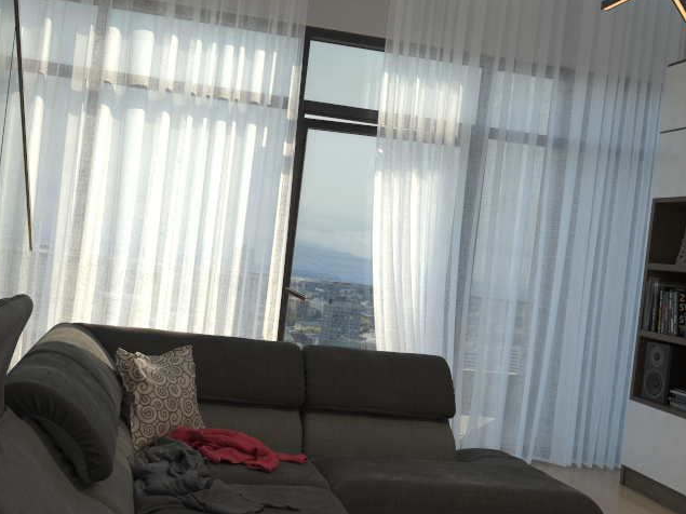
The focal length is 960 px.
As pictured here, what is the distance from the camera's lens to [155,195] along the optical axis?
550cm

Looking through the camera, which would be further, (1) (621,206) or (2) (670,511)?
(1) (621,206)

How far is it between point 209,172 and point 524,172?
1899 millimetres

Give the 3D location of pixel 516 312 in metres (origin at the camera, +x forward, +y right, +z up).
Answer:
(5.91, 1.07, -0.34)

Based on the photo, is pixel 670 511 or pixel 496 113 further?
pixel 496 113

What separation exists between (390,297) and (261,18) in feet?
5.86

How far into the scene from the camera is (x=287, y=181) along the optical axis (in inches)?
217

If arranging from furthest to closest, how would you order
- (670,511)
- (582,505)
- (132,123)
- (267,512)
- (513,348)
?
(513,348) → (132,123) → (670,511) → (582,505) → (267,512)

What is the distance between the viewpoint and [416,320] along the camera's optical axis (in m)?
5.57

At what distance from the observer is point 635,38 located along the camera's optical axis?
5.98m

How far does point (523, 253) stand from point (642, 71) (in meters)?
1.36

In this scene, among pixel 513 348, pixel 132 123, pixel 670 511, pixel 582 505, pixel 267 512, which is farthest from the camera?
pixel 513 348

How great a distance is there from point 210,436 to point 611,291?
3347 mm

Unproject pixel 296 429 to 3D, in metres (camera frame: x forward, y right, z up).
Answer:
(3.83, -0.19, -0.69)

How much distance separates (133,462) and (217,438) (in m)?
0.46

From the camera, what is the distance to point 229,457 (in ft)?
10.8

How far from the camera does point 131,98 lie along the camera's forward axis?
5445 millimetres

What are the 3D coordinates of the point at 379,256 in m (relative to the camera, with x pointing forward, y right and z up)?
(5.60, 0.21, 0.00)

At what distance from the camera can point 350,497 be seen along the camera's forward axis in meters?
3.20

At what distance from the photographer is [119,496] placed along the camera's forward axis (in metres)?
2.53

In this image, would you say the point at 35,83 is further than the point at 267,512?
Yes

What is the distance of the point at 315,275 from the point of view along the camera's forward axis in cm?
603

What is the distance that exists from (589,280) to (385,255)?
4.43 feet
